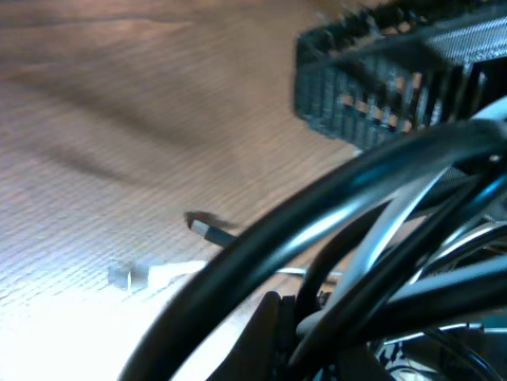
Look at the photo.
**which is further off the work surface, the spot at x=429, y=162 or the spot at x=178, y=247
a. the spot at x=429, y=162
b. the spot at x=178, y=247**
a. the spot at x=429, y=162

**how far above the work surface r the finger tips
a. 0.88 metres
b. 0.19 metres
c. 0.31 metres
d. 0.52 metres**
b. 0.19 metres

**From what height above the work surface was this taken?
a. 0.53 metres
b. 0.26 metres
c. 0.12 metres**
b. 0.26 metres

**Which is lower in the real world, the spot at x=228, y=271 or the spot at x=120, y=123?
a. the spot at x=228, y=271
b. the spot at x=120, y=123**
b. the spot at x=120, y=123

